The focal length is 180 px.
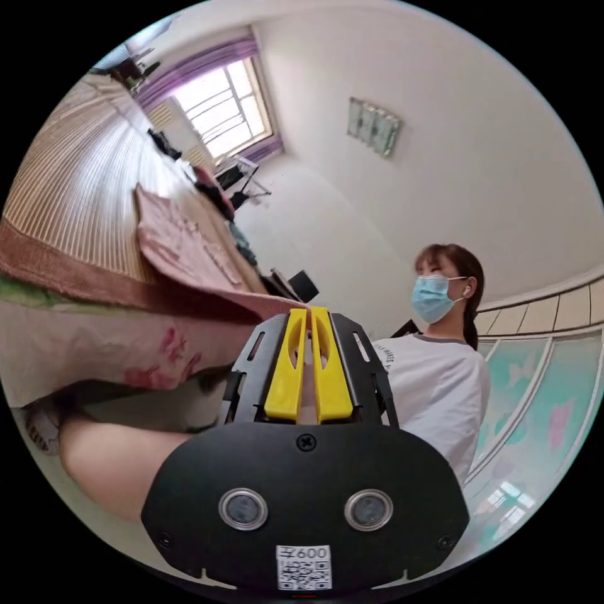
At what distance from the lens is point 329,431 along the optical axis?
0.050 metres

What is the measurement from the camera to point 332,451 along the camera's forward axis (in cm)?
4.4
